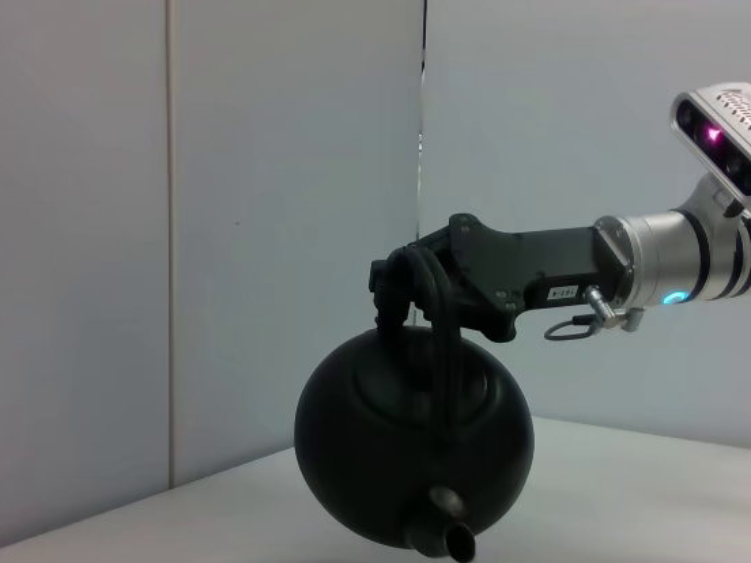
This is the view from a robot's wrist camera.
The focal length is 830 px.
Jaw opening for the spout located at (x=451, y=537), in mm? 16
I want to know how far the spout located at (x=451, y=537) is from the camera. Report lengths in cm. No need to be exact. 37
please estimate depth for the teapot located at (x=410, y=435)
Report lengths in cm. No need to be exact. 39
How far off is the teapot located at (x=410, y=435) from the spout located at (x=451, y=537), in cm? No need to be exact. 5
